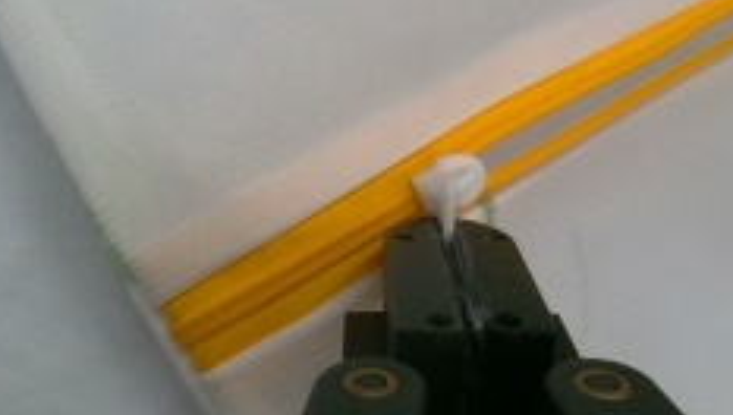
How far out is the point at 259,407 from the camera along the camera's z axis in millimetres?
101

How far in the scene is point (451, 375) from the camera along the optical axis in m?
0.08

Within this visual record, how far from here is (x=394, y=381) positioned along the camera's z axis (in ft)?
0.24

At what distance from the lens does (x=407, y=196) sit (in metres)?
0.12

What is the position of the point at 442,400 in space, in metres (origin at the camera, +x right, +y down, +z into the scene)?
(0.009, 0.023, 0.080)

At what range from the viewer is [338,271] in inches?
4.39

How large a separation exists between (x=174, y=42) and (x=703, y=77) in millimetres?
146

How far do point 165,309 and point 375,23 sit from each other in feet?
0.23

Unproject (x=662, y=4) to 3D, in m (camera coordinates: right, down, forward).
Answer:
(0.077, -0.053, 0.182)

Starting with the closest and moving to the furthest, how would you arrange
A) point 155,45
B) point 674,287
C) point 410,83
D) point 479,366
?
point 479,366
point 155,45
point 410,83
point 674,287

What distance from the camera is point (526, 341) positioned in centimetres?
8.0

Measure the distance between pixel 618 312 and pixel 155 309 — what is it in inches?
4.30

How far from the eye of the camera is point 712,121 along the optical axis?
7.40 inches

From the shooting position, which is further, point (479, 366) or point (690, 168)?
point (690, 168)

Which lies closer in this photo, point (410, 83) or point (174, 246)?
point (174, 246)

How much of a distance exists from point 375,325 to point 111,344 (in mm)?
46

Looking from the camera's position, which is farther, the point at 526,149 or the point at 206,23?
the point at 526,149

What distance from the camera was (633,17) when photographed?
0.18m

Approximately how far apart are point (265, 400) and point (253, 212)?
29 mm

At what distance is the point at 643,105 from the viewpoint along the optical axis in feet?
0.58

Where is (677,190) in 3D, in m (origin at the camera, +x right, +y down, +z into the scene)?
(0.080, -0.004, 0.176)

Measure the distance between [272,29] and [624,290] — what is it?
10.1cm

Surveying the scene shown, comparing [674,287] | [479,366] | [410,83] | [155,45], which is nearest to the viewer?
[479,366]
